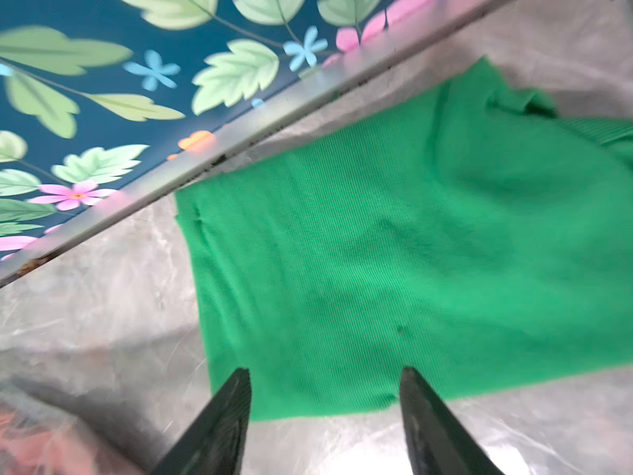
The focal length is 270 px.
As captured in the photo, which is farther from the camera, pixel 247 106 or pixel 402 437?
pixel 247 106

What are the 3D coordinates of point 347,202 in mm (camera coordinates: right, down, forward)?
(21, -22, 181)

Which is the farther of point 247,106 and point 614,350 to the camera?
point 247,106

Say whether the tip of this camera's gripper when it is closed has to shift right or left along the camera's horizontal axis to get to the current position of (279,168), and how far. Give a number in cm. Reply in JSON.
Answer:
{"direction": "left", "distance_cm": 2.7}

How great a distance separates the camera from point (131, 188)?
0.825 feet

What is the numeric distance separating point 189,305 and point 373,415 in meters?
0.169

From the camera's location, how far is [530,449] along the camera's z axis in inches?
6.53

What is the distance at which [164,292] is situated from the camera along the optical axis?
0.241m

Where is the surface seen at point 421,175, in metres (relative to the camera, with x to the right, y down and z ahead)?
(0.064, -0.035, 0.163)

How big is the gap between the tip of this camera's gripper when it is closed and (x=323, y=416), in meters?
0.109

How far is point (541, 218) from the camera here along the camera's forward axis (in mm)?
134

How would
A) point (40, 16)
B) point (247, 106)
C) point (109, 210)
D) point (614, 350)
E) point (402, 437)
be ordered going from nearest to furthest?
point (40, 16)
point (614, 350)
point (402, 437)
point (247, 106)
point (109, 210)

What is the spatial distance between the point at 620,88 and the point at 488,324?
0.483 ft

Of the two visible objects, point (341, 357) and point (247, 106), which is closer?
point (341, 357)

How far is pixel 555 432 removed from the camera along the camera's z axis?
162 mm

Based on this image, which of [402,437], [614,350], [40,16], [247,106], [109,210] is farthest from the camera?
[109,210]

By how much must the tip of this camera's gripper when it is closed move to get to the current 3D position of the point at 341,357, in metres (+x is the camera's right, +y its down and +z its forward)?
(0.017, 0.027, 0.086)

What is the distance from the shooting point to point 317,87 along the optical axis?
0.201 meters

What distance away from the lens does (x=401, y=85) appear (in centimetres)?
18.4

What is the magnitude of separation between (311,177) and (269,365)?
128mm

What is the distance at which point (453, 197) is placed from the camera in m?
0.151

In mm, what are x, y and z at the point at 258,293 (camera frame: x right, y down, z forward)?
(-42, 38, 194)

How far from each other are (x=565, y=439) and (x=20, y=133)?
0.372 m

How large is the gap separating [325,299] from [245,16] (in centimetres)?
16.8

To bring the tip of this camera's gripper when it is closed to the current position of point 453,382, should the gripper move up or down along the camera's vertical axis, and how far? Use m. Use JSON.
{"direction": "down", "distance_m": 0.033}

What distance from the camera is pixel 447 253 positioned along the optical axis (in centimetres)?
15.6
